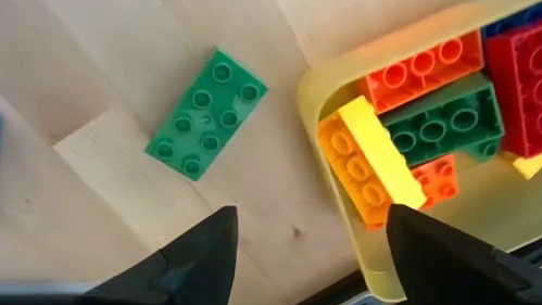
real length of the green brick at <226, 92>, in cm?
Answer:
about 6.3cm
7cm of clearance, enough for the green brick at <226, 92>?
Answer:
yes
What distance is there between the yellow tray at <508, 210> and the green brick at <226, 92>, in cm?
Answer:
about 18.6cm
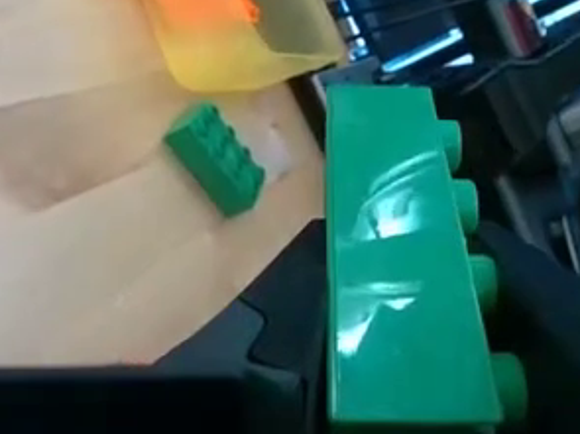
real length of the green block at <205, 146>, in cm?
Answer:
about 6.5cm
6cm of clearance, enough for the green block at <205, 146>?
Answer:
yes
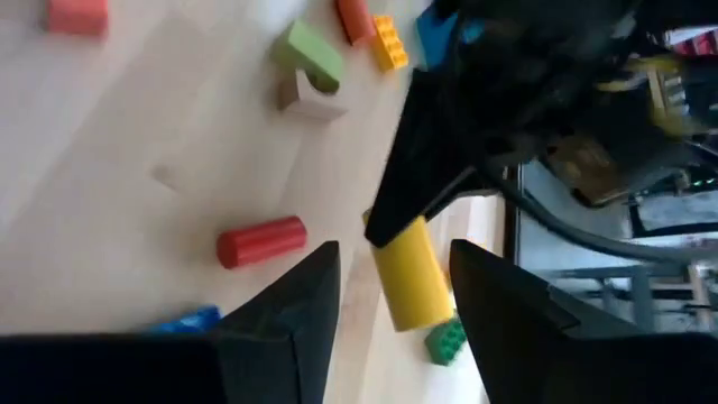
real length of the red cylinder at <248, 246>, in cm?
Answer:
about 6.7cm
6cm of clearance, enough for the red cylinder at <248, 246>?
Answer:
yes
